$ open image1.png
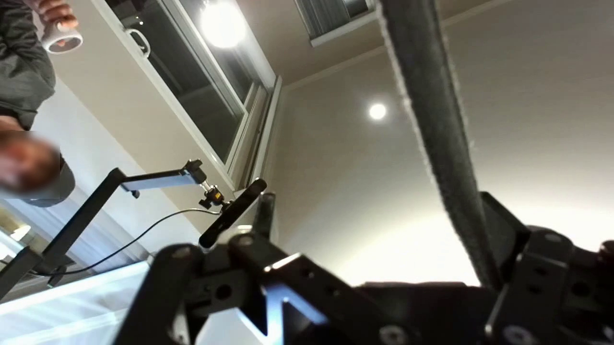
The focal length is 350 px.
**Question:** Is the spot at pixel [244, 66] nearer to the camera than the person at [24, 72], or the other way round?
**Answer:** The person at [24, 72]

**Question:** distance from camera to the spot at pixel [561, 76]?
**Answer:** 2.45 meters

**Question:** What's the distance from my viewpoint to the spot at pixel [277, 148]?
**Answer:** 3.26 meters

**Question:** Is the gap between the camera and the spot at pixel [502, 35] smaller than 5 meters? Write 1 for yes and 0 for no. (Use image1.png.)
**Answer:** 1

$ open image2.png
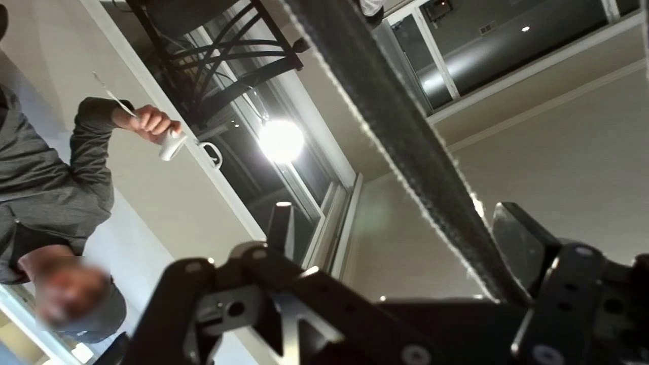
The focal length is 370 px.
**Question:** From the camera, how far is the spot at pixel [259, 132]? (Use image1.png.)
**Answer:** 3.28 meters

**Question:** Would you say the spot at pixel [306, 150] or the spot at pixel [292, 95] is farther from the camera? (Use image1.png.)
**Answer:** The spot at pixel [292, 95]

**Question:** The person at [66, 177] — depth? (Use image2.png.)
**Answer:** 1.09 meters

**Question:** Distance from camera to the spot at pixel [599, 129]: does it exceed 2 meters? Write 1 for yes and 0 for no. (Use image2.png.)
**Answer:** 1

